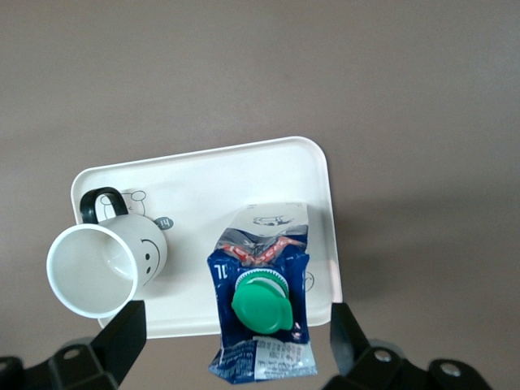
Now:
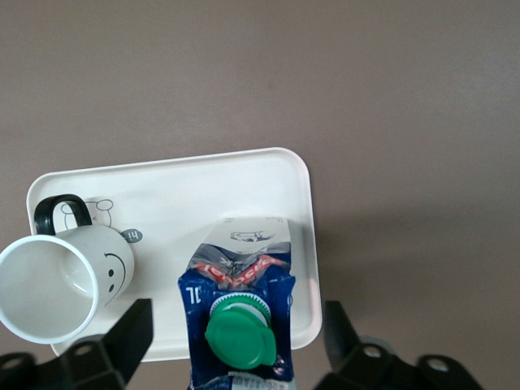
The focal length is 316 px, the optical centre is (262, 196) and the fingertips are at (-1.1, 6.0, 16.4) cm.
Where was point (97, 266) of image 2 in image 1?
[135, 251]
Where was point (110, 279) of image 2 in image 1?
[146, 262]
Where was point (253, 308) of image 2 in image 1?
[272, 281]
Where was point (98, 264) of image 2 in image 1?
[136, 249]
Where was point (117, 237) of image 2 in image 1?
[151, 225]
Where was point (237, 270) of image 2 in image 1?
[259, 250]
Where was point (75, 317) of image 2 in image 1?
[117, 296]
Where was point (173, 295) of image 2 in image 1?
[203, 276]
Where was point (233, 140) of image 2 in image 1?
[253, 131]
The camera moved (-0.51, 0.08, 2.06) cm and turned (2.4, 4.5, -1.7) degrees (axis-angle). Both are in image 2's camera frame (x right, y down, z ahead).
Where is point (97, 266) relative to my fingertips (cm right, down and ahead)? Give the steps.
In image 1: (135, 251)
Lens distortion: small
Corrected for the turn = (135, 251) rotated by (-2.4, -4.5, 1.7) degrees = (102, 263)
Parallax in x = 102 - 97 = 5 px, too small to triangulate
Depth: about 27.4 cm
Right of the camera: about -14.5 cm
Down from the camera: about 6.2 cm
Offset = (right, down, depth) - fingertips = (-14.5, 6.2, 27.4) - (-1.1, 6.0, 16.4) = (-13.4, 0.2, 11.0) cm
Is that point where the fingertips would close? no
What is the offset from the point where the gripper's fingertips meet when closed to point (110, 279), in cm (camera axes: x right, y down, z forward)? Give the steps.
In image 1: (146, 262)
Lens distortion: small
Corrected for the turn = (146, 262) rotated by (-2.4, -4.5, 1.7) degrees = (113, 274)
Parallax in y = 274 - 279 = -5 px, too small to triangulate
Depth: about 29.0 cm
Right of the camera: about -14.1 cm
Down from the camera: about 7.7 cm
Offset = (right, down, depth) - fingertips = (-14.1, 7.7, 29.0) - (-1.1, 6.0, 16.4) = (-13.0, 1.7, 12.6) cm
Is that point where the fingertips would close? no
